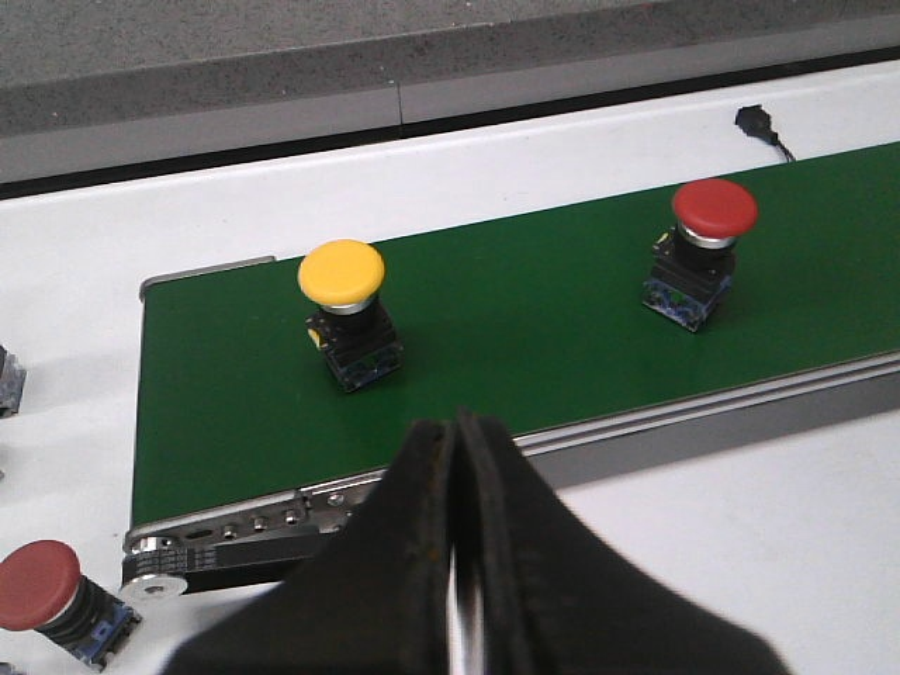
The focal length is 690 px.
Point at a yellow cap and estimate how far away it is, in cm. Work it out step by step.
Position in the image: (342, 273)
Opposite edges: (298, 272), (384, 272)
Apparent size = 384 − 298 = 86 px
Real size ≈ 3.8 cm
Depth = focal length × real size ÷ apparent size = 690 × 3.8 ÷ 86 = 30.5 cm
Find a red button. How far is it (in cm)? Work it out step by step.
Position in the image: (42, 573)
Opposite edges: (40, 540), (40, 625)
Apparent size = 625 − 540 = 85 px
Real size ≈ 3.5 cm
Depth = focal length × real size ÷ apparent size = 690 × 3.5 ÷ 85 = 28.4 cm
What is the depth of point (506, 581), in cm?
7.1
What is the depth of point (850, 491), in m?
0.382
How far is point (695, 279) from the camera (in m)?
0.349
